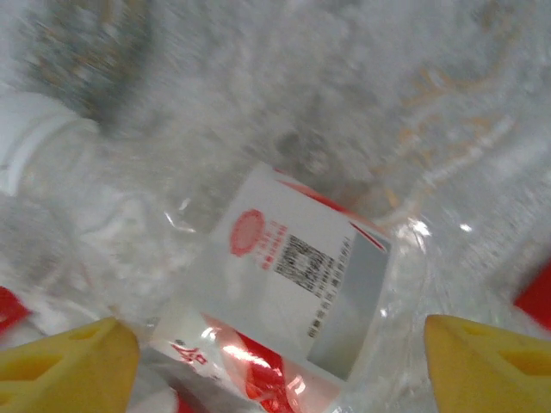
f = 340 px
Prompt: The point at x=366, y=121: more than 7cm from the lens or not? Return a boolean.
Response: True

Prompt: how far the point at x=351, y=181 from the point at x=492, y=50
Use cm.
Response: 6.9

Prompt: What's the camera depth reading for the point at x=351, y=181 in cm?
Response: 13.5

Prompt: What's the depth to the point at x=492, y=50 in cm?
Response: 12.1

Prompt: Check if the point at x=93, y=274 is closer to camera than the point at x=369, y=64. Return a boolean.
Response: False

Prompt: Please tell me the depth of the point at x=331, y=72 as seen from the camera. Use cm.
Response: 12.6

